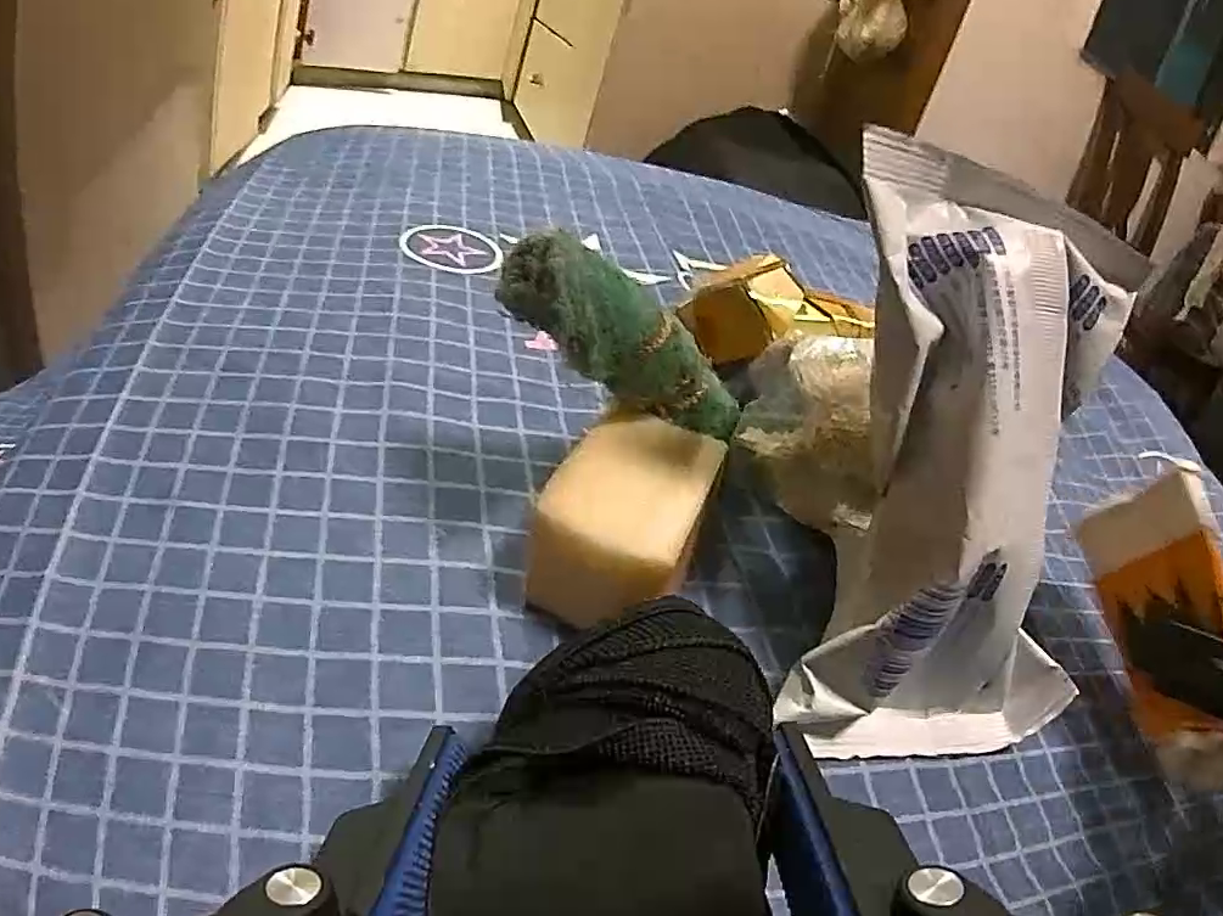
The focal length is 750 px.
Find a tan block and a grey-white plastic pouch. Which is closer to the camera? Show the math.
Tan block: at (630, 513), depth ≈ 15.2 cm
Grey-white plastic pouch: at (971, 453), depth ≈ 13.2 cm
Compare the depths: 13.2 < 15.2
Closer: grey-white plastic pouch
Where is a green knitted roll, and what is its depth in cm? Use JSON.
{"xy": [618, 331], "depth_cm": 14.5}
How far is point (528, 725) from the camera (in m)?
0.105
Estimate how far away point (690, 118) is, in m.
1.446
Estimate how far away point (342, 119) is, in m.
2.045
